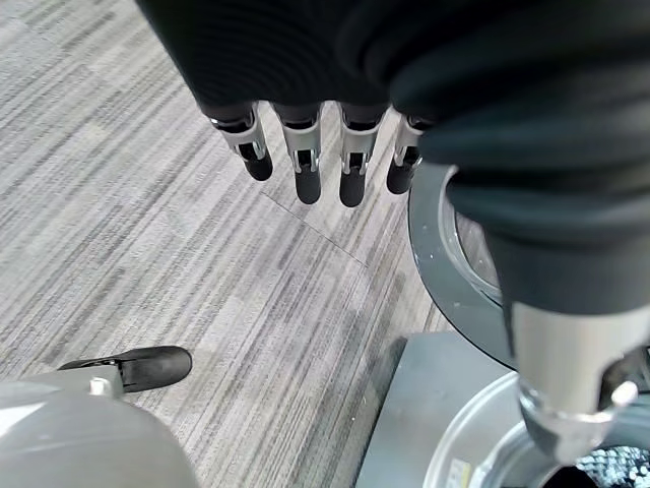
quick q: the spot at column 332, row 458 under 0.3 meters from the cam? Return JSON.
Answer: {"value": false}
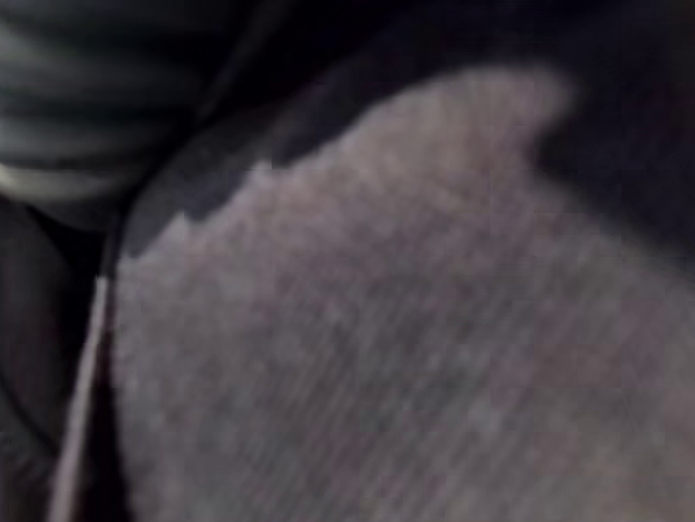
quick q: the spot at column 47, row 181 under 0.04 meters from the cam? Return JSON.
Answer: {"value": false}
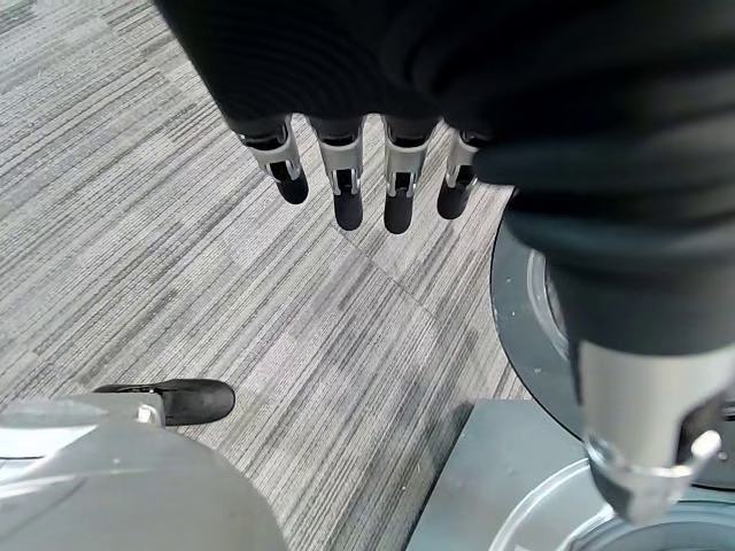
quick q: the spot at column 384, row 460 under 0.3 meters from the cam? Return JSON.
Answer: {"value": false}
